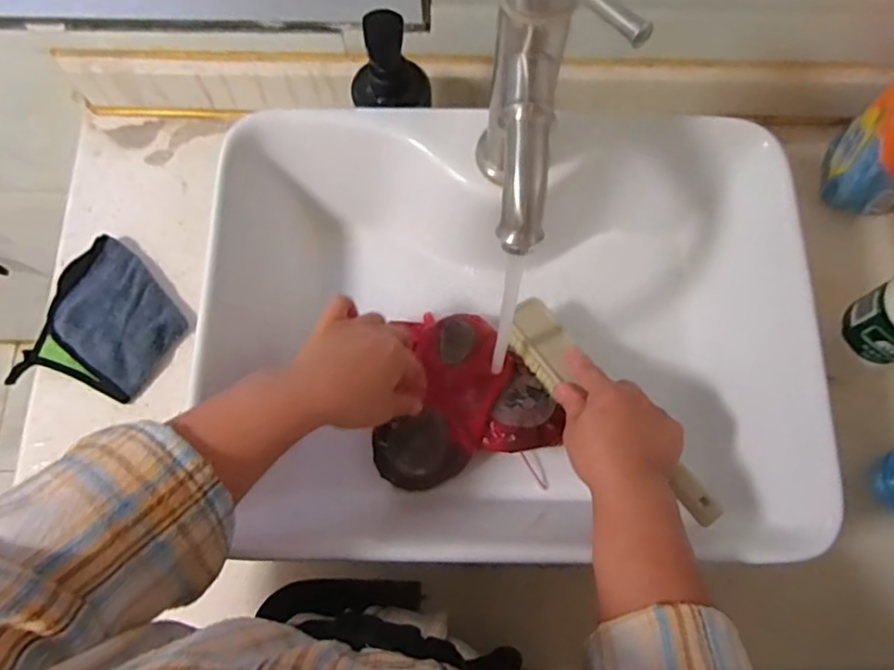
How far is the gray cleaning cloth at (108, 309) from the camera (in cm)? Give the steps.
Edges: (5, 383), (187, 320)
Actual size ≈ 17.5 cm
Apparent size = sqrt((187 - 5)^2 + (383 - 320)^2) = 193 px
Focal length ≈ 580 px
Depth = focal length * actual size / apparent size = 580 * 17.5 / 193 = 52.6 cm
